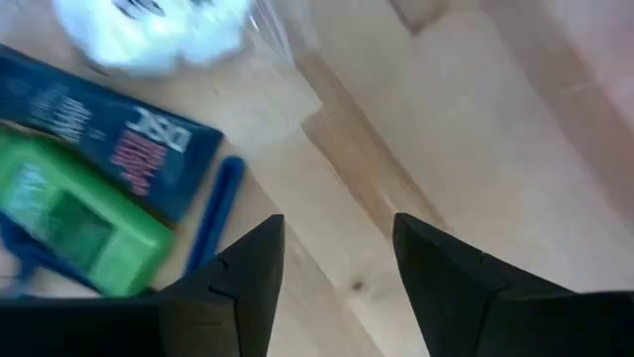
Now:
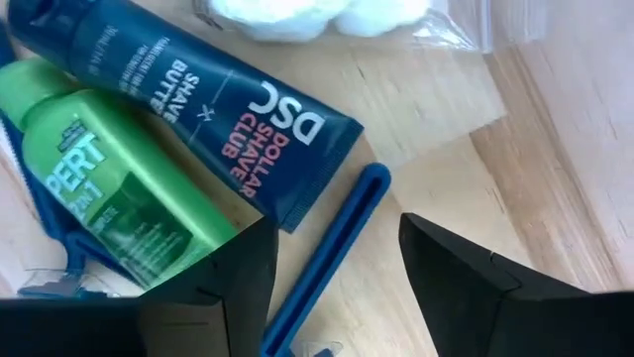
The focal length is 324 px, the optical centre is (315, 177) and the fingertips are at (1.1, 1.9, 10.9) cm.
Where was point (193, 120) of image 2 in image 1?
[91, 141]
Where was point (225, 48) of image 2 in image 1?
[108, 85]
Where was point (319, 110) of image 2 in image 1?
[185, 125]
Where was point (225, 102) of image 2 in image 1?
[110, 125]
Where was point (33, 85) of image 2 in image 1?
out of view
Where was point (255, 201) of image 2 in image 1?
[146, 198]
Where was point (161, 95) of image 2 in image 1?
[63, 125]
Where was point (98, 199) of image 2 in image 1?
[43, 215]
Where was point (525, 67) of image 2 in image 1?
[325, 67]
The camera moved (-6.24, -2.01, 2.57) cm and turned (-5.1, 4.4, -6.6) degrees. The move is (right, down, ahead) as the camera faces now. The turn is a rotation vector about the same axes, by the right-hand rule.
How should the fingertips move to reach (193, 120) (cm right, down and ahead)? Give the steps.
Same point in image 1: (91, 141)
Lens distortion: small
With the camera's turn undone = (91, 141) rotated by (5.1, -4.4, 6.6) degrees = (55, 79)
Disparity in x = 55 - 193 = -138 px
Pixels from centre = 55 - 315 = -260 px
Depth = (focal length × move right - pixels from centre × move ahead) / disparity = (324 × (-6.24) - (-260) × 2.57) / (-138) = (-2021.76 - (-668.2)) / (-138) = -1353.56 / (-138) = 9.8 cm
Right of the camera = (x - centre x) × depth / focal length = (193 - 315) × 9.8 / 324 = -3.7 cm
Down from the camera = (y - centre y) × depth / focal length = (120 - 177) × 9.8 / 324 = -1.7 cm
Offset = (right, down, depth) - fingertips = (-3.7, -1.7, 9.8) - (1.1, 1.9, 10.9) = (-4.8, -3.6, -1.1) cm
Between the fingers? no
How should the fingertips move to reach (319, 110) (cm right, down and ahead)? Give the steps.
Same point in image 1: (185, 125)
Lens distortion: small
With the camera's turn undone = (185, 125) rotated by (5.1, -4.4, 6.6) degrees = (161, 76)
Disparity in x = 161 - 319 = -158 px
Pixels from centre = 161 - 315 = -154 px
Depth = (focal length × move right - pixels from centre × move ahead) / disparity = (324 × (-6.24) - (-154) × 2.57) / (-158) = (-2021.76 - (-395.78)) / (-158) = -1625.98 / (-158) = 10.3 cm
Right of the camera = (x - centre x) × depth / focal length = (319 - 315) × 10.3 / 324 = 0.1 cm
Down from the camera = (y - centre y) × depth / focal length = (110 - 177) × 10.3 / 324 = -2.1 cm
Offset = (right, down, depth) - fingertips = (0.1, -2.1, 10.3) - (1.1, 1.9, 10.9) = (-1.0, -4.0, -0.6) cm
Between the fingers? no
